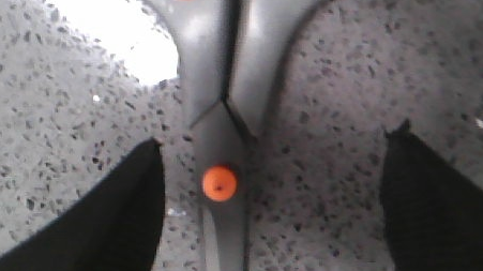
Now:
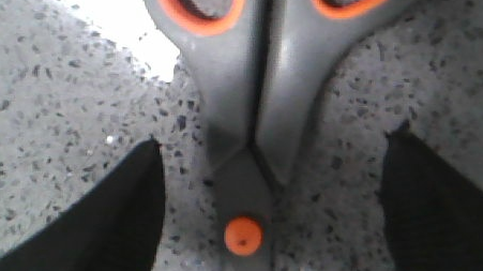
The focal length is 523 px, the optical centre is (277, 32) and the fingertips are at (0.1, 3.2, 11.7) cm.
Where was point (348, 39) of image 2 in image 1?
[311, 1]
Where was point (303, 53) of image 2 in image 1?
[271, 15]
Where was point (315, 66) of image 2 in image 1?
[282, 28]
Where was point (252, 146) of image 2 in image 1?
[226, 101]
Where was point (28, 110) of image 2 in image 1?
[20, 73]
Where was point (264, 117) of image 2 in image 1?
[237, 75]
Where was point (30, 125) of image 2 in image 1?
[22, 87]
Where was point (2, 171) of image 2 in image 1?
out of view
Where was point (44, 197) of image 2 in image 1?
[36, 154]
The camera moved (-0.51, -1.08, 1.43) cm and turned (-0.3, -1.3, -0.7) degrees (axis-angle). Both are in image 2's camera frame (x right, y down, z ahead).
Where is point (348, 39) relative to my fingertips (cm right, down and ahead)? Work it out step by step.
Match in image 1: (311, 1)
Lens distortion: small
With the camera's turn undone = (311, 1) rotated by (0.3, 1.3, 0.7) degrees = (323, -1)
Parallax in y = -1 − 39 = -40 px
Pixels from centre = -1 − 32 = -33 px
Depth = (focal length × move down − pixels from centre × move ahead) / parallax = (523 × (-1.08) − (-33) × 1.43) / (-40) = (-564.84 − (-47.19)) / (-40) = -517.65 / (-40) = 12.9 cm
Right of the camera = (x − centre x) × depth / focal length = (348 − 277) × 12.9 / 523 = 1.8 cm
Down from the camera = (y − centre y) × depth / focal length = (39 − 32) × 12.9 / 523 = 0.2 cm
From the fingertips = (right, down, depth) − fingertips = (1.8, 0.2, 12.9) − (0.1, 3.2, 11.7) = (1.7, -3.0, 1.2) cm
If I closed now, would that point be between the fingertips? no
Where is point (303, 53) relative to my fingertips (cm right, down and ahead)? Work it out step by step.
Match in image 1: (271, 15)
Lens distortion: small
With the camera's turn undone = (271, 15) rotated by (0.3, 1.3, 0.7) degrees = (283, 12)
Parallax in y = 12 − 53 = -41 px
Pixels from centre = 12 − 32 = -20 px
Depth = (focal length × move down − pixels from centre × move ahead) / parallax = (523 × (-1.08) − (-20) × 1.43) / (-41) = (-564.84 − (-28.6)) / (-41) = -536.24 / (-41) = 13.1 cm
Right of the camera = (x − centre x) × depth / focal length = (303 − 277) × 13.1 / 523 = 0.7 cm
Down from the camera = (y − centre y) × depth / focal length = (53 − 32) × 13.1 / 523 = 0.5 cm
From the fingertips = (right, down, depth) − fingertips = (0.7, 0.5, 13.1) − (0.1, 3.2, 11.7) = (0.6, -2.7, 1.4) cm
If I closed now, would that point be between the fingertips? no
